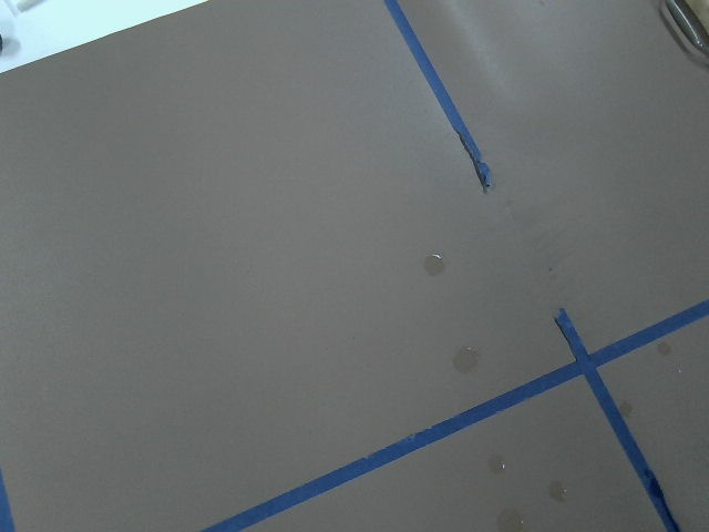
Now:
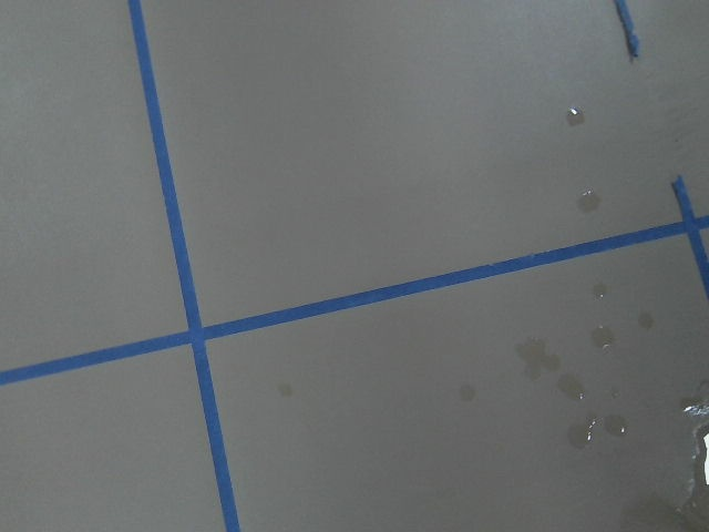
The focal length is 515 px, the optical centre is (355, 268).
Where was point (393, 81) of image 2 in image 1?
[228, 261]
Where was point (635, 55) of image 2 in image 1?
[487, 185]
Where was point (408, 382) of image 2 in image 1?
out of view
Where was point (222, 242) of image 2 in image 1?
[47, 489]
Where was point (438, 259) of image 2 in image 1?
[304, 462]
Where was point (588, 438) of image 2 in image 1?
out of view
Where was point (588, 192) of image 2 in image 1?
[464, 347]
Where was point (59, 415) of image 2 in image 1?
out of view
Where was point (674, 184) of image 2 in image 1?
[557, 319]
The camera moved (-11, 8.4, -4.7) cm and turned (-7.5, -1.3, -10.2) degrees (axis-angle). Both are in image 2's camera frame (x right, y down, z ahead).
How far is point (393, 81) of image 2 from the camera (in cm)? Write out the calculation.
Same point in image 1: (228, 261)
Lens distortion: small
Corrected for the turn = (228, 261) rotated by (7.5, 1.3, 10.2) degrees = (248, 172)
Parallax in x = 248 - 393 = -145 px
Pixels from centre = 248 - 355 = -107 px
Depth = (focal length * move right - pixels from centre * move ahead) / parallax = (515 * (-11) - (-107) * (-4.7)) / (-145) = (-5665 - 502.9) / (-145) = -6167.9 / (-145) = 42.5 cm
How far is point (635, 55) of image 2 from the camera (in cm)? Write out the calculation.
Same point in image 1: (487, 185)
Lens distortion: small
Corrected for the turn = (487, 185) rotated by (7.5, 1.3, 10.2) degrees = (522, 141)
Parallax in x = 522 - 635 = -113 px
Pixels from centre = 522 - 355 = 167 px
Depth = (focal length * move right - pixels from centre * move ahead) / parallax = (515 * (-11) - 167 * (-4.7)) / (-113) = (-5665 - (-784.9)) / (-113) = -4880.1 / (-113) = 43.2 cm
